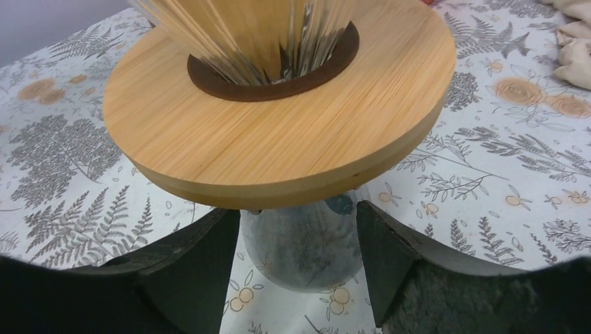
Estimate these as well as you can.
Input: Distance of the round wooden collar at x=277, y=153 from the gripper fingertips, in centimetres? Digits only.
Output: 7.9
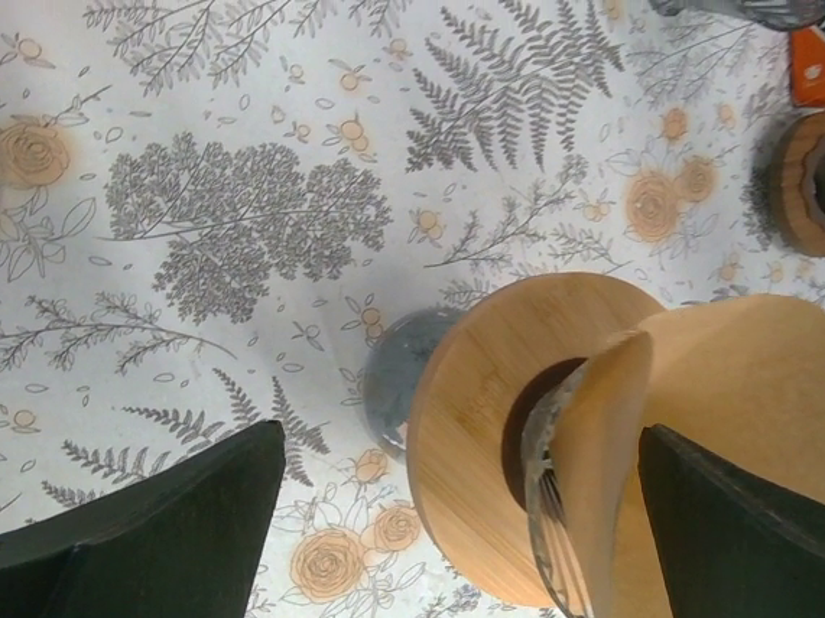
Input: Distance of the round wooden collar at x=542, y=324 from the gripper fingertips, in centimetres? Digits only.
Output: 7.1
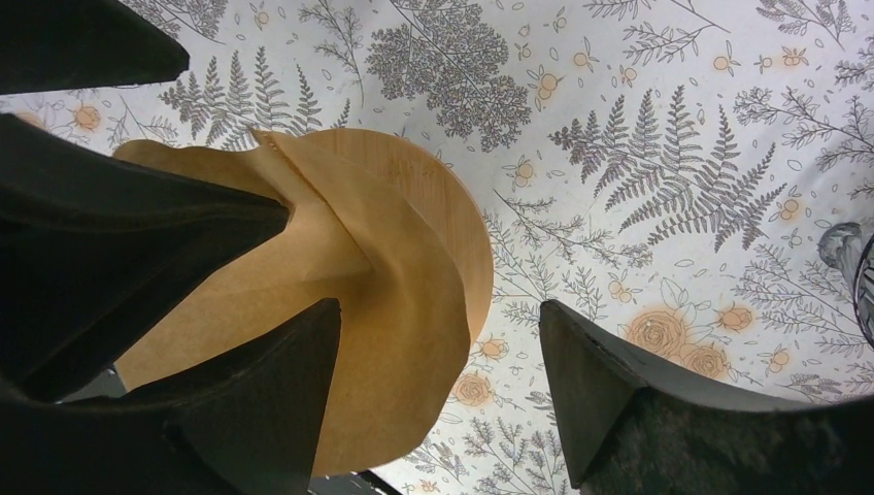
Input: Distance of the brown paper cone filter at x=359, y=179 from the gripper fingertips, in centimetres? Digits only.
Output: 5.2
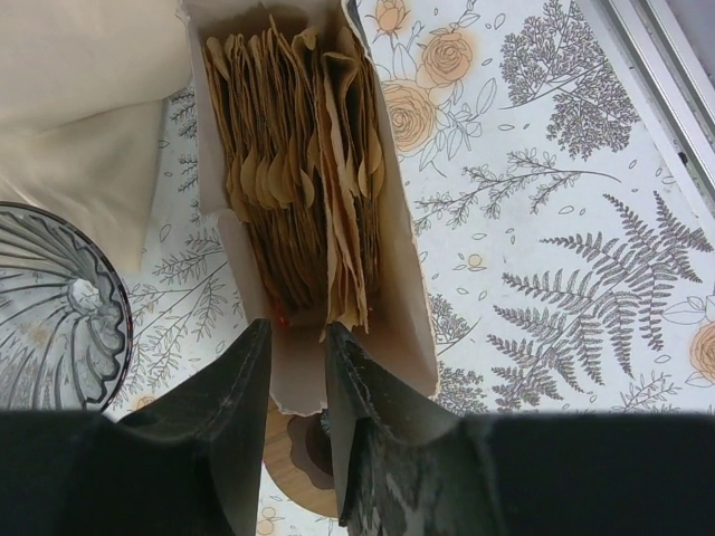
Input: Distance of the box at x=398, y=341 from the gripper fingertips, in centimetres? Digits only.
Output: 4.7
